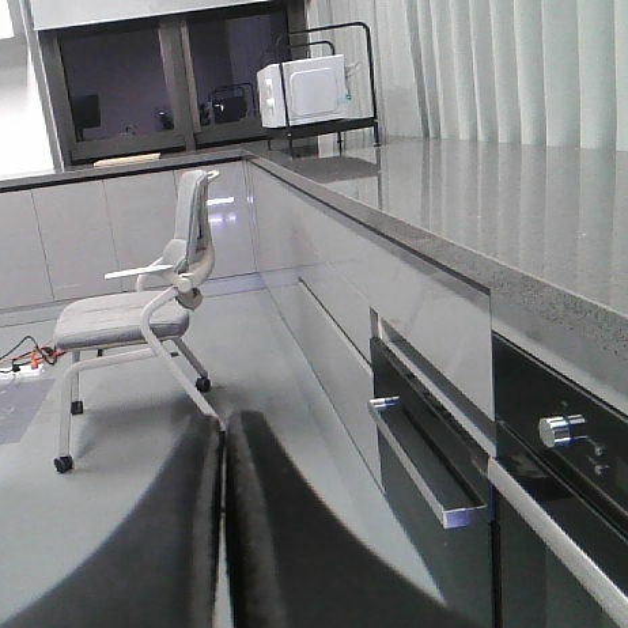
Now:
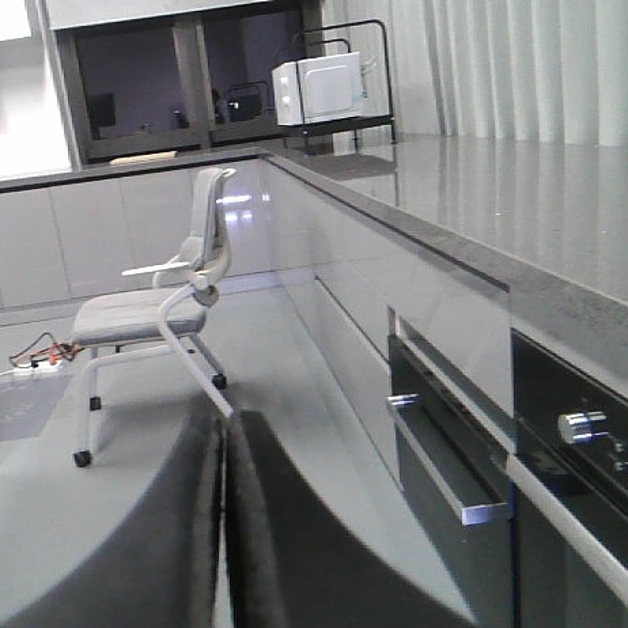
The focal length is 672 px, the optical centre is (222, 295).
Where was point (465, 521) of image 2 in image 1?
[446, 524]
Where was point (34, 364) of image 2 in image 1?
[15, 369]
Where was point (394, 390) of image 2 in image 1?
[376, 393]
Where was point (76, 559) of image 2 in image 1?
[56, 567]
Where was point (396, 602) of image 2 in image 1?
on the gripper
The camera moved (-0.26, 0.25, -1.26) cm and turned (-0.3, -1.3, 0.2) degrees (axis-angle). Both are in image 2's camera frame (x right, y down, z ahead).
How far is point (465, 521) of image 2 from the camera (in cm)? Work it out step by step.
Match in image 1: (446, 524)
Lens distortion: small
Corrected for the turn = (446, 524) rotated by (0.3, 1.3, -0.2) degrees = (463, 521)
Parallax in x = 463 − 465 = -2 px, too small to triangulate
Depth ≈ 93.2 cm
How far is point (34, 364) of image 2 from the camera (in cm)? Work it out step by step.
Match in image 1: (15, 369)
Lens distortion: small
Corrected for the turn = (15, 369) rotated by (0.3, 1.3, -0.2) degrees = (32, 366)
Parallax in x = 32 − 34 = -2 px, too small to triangulate
Depth ≈ 324.3 cm
